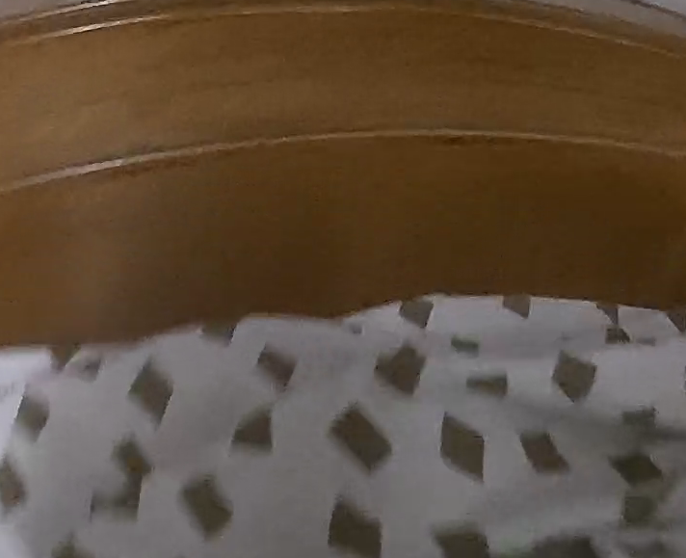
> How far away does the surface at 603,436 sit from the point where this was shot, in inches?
7.2 in
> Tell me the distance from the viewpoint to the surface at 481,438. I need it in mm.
180 mm
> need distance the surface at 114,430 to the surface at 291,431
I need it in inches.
2.2 in
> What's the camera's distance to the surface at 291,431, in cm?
17.7 cm
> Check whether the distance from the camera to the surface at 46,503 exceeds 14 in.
no
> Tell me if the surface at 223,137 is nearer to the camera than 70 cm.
yes
